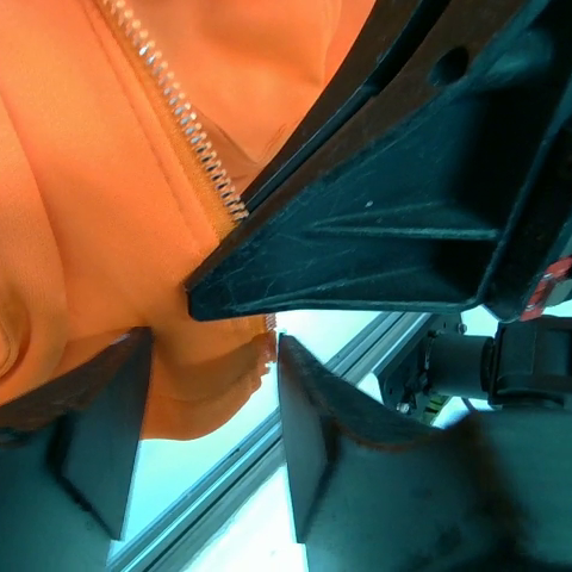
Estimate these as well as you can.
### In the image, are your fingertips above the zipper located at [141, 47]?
No

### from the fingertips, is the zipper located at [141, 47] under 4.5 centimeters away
No

